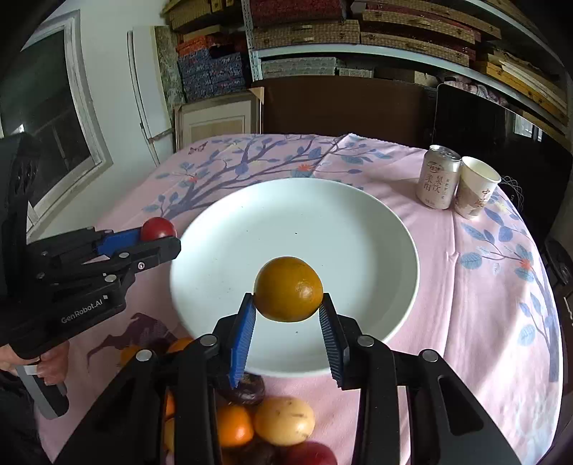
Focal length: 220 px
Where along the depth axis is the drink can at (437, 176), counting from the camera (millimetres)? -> 255 mm, roughly.
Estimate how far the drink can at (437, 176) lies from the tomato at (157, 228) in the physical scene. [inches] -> roughly 13.6 in
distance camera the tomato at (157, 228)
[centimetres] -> That's 15.0 cm.
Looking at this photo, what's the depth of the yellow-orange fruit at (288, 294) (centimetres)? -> It's roughly 10.2 cm from the lens.
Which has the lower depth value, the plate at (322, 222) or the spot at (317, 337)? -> It looks like the spot at (317, 337) is nearer.
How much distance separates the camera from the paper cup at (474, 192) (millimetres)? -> Approximately 231 mm.
